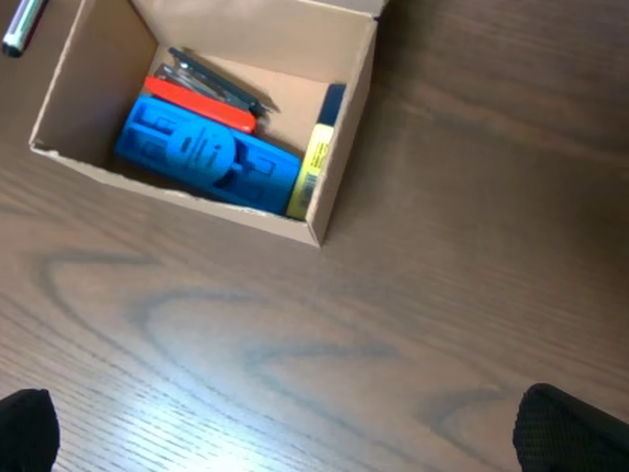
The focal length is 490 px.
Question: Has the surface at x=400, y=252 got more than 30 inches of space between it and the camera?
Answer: nope

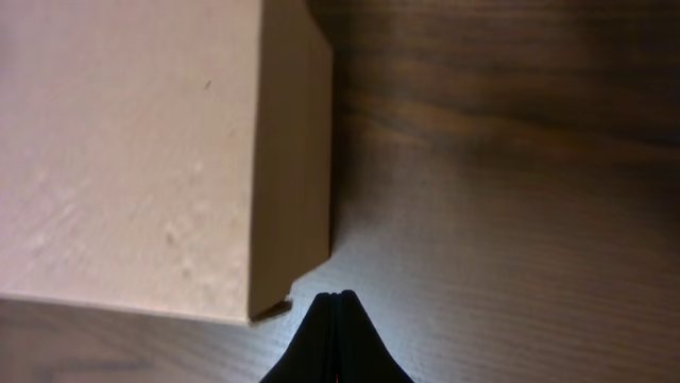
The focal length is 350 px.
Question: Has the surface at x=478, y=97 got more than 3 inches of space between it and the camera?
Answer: yep

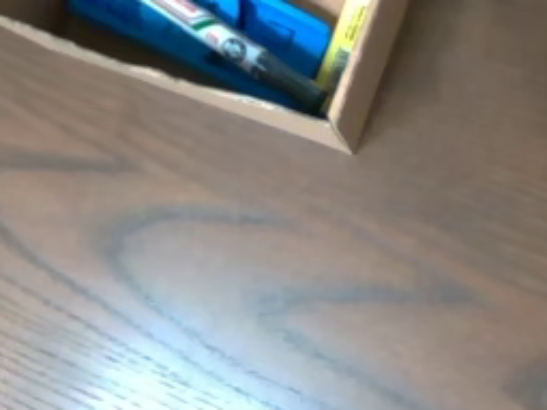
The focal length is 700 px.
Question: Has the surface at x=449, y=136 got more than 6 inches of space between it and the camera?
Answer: yep

